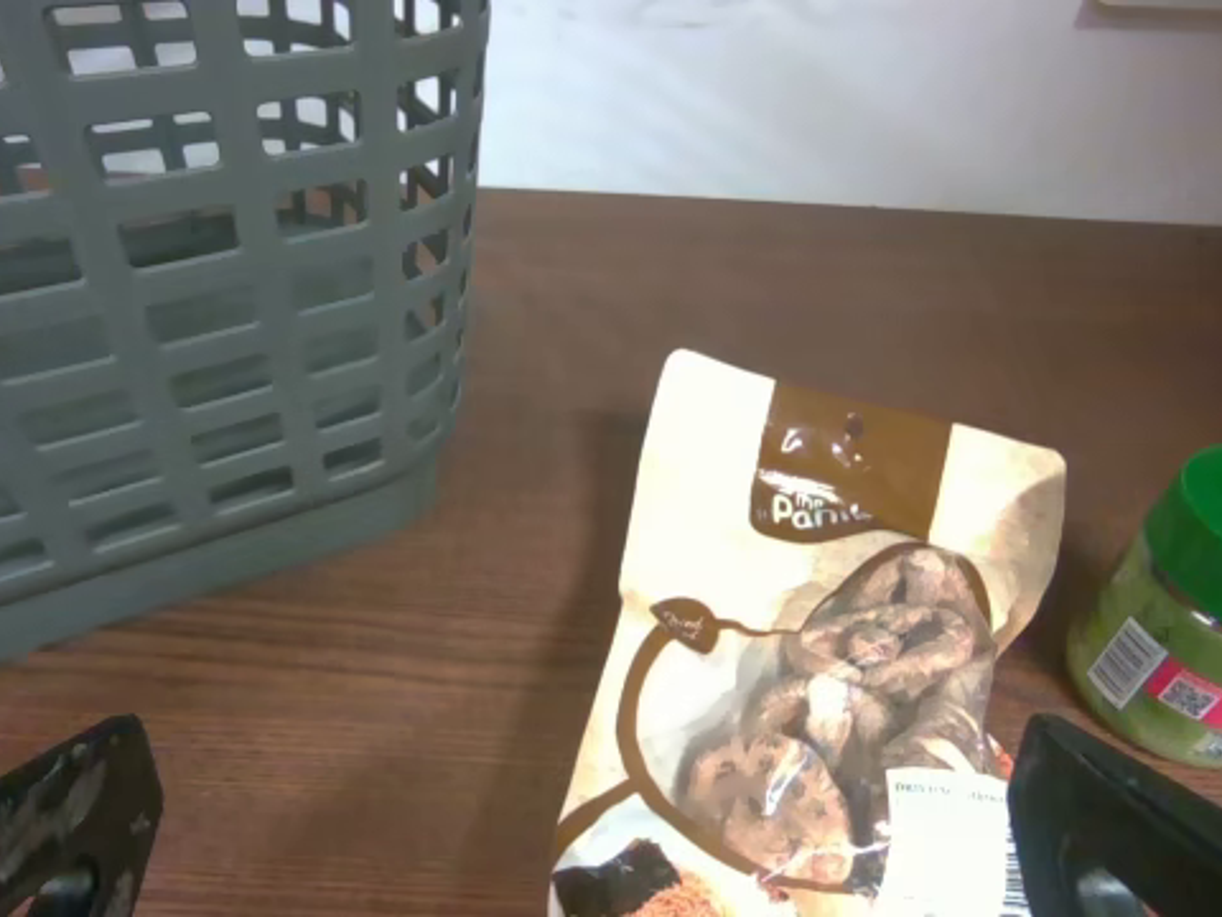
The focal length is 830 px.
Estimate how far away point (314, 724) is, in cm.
26.0
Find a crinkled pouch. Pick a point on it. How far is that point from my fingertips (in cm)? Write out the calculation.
Where the fingertips would meet: at (589, 759), depth: about 9.5 cm
Crinkled pouch: at (843, 533), depth: about 29.8 cm
Forward = object depth - fingertip depth = 29.8 - 9.5 = 20.3 cm
Right of the fingertips: about 9.1 cm
Down from the fingertips: about -0.7 cm
Distance = sqrt(forward^2 + right^2 + down^2) = sqrt(20.3^2 + 9.1^2 + (-0.7)^2) = 22.3 cm
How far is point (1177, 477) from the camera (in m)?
0.248
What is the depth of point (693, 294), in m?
0.489
